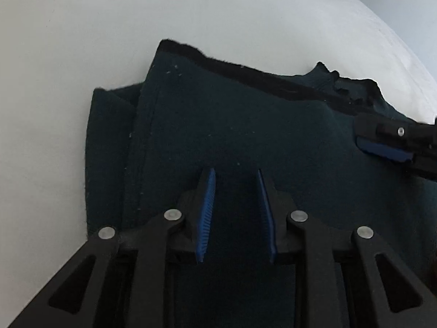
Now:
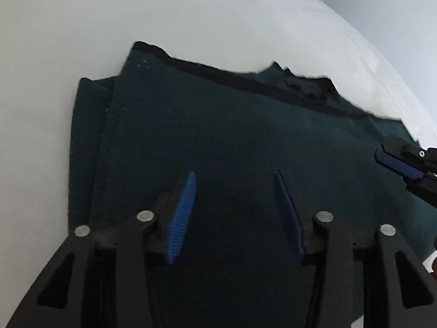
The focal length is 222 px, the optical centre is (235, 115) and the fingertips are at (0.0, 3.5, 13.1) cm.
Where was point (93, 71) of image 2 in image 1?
[111, 76]
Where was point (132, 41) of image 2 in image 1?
[159, 39]
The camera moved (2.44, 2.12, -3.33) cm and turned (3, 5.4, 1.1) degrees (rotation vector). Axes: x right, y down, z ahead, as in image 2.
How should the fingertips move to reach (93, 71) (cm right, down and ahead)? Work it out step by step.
Same point in image 1: (111, 76)
Lens distortion: too large to triangulate
Depth ≈ 18.6 cm
Right of the camera ≈ -14.2 cm
Down from the camera ≈ -4.4 cm
Offset = (right, down, depth) - fingertips = (-14.2, -4.4, 18.6) - (0.0, 3.5, 13.1) = (-14.2, -7.9, 5.5) cm
Between the fingers? no
